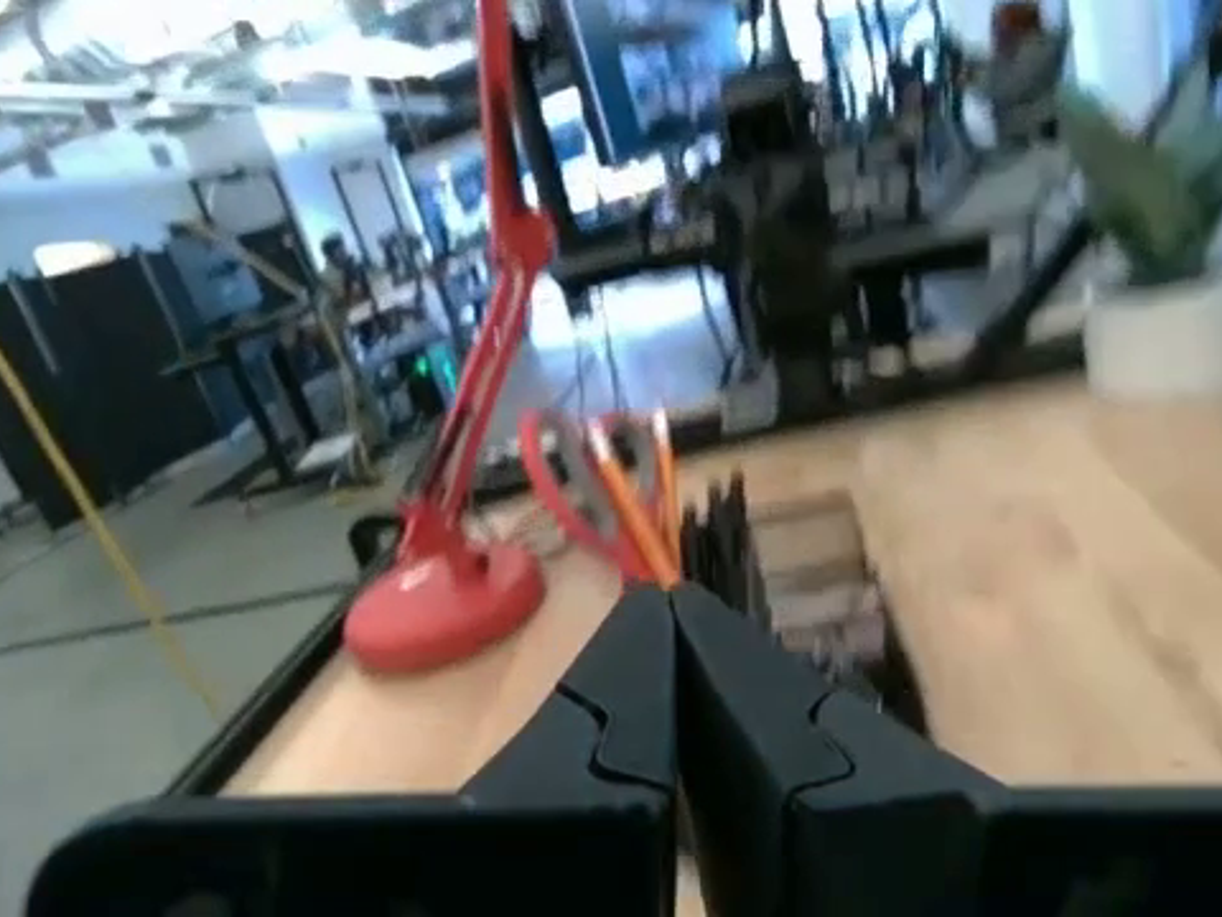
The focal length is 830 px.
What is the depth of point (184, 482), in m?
5.310
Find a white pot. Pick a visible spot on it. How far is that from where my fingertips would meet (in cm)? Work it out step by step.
Where the fingertips would meet: at (662, 611), depth ≈ 11.0 cm
White pot: at (1169, 332), depth ≈ 54.8 cm
Forward = object depth - fingertip depth = 54.8 - 11.0 = 43.8 cm
Right of the fingertips ≈ 38.2 cm
Down from the fingertips ≈ -11.0 cm
Distance = √(forward² + right² + down²) = √(43.8² + 38.2² + (-11.0)²) = 59.1 cm
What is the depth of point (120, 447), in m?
5.003
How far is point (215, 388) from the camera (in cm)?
536.8
